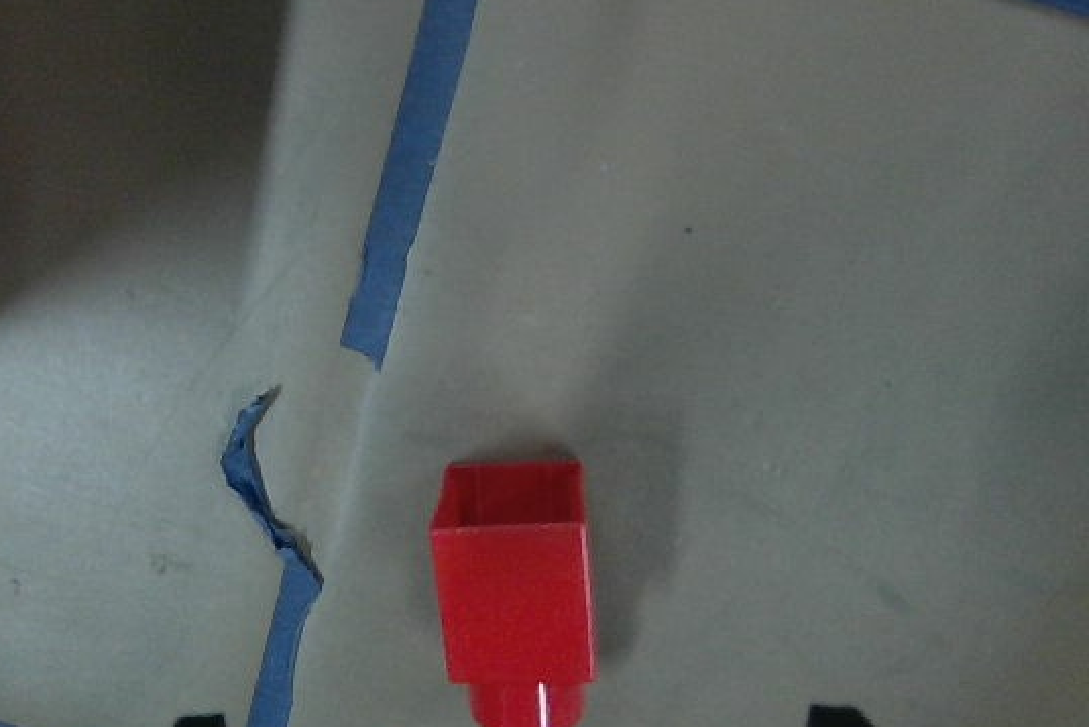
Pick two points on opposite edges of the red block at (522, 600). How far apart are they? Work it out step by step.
Real size: about 3.1 cm
Edge pixels: (441, 606), (591, 596)
Apparent size = sqrt((591 - 441)^2 + (606 - 596)^2) = 150 px
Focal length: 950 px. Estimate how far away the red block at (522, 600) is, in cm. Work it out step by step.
Depth = focal length * real size / apparent size = 950 * 3.1 / 150 = 19.6 cm
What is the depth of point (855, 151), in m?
0.189
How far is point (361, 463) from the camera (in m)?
0.222
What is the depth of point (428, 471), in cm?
22.1
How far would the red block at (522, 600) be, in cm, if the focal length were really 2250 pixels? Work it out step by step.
Depth = focal length * real size / apparent size = 2250 * 3.1 / 150 = 46.5 cm
